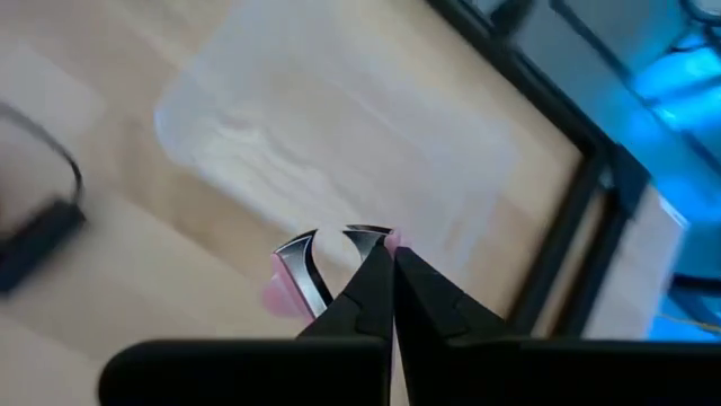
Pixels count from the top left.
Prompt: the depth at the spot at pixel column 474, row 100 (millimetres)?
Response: 351 millimetres

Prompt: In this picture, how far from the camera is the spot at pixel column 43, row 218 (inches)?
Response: 8.5 inches

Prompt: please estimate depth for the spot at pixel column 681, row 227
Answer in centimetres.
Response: 43.5 centimetres

